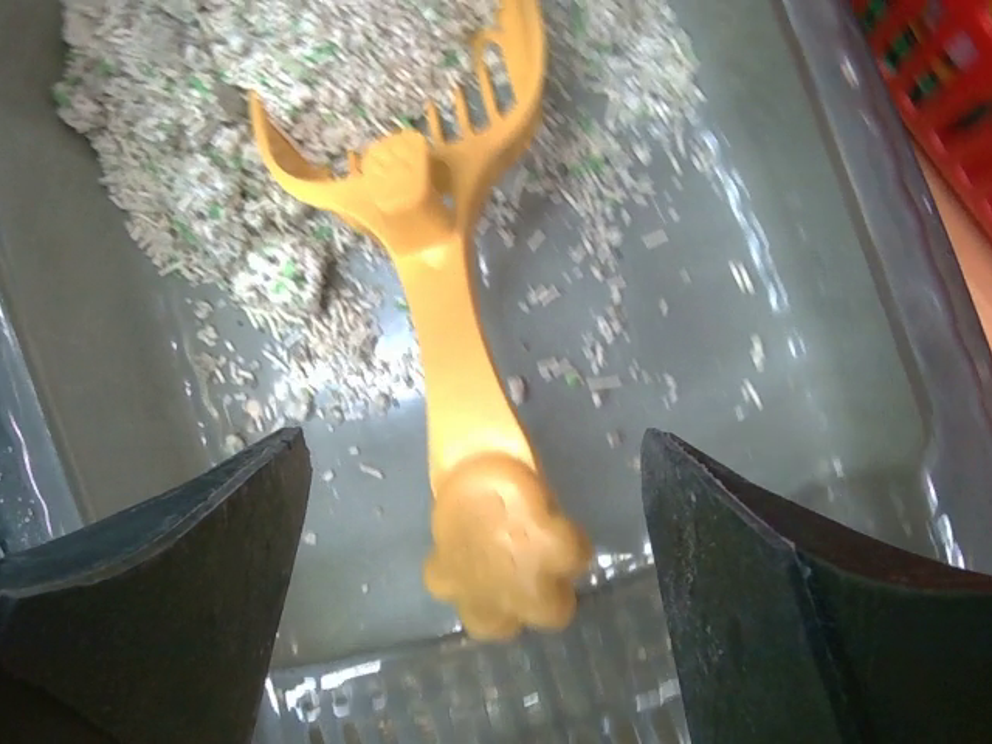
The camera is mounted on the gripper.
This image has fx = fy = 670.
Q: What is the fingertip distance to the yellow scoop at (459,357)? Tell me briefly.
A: Measured at the fingertips, my distance to the yellow scoop at (459,357) is 36 millimeters.
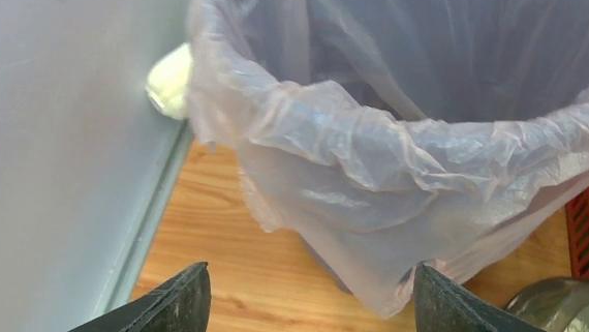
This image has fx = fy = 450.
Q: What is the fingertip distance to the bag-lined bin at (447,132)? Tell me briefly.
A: Measured at the fingertips, my distance to the bag-lined bin at (447,132) is 76 millimeters.
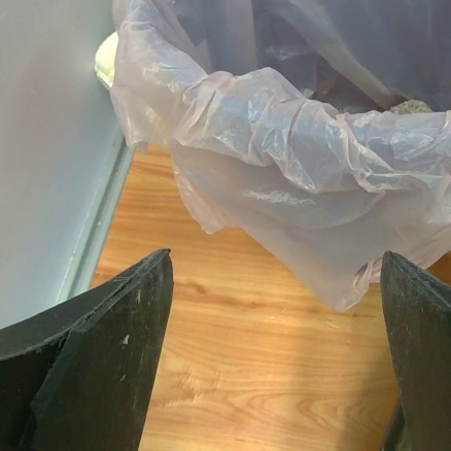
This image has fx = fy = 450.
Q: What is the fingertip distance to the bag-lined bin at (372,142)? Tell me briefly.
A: Measured at the fingertips, my distance to the bag-lined bin at (372,142) is 52 millimeters.
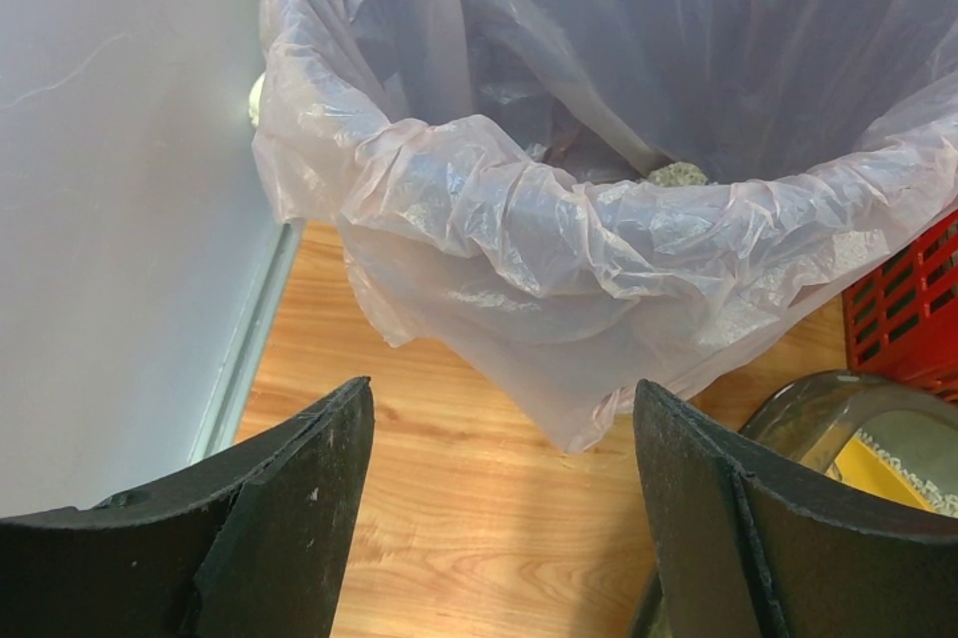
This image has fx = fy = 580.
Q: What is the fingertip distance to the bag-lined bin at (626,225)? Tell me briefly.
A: Measured at the fingertips, my distance to the bag-lined bin at (626,225) is 52 millimeters.
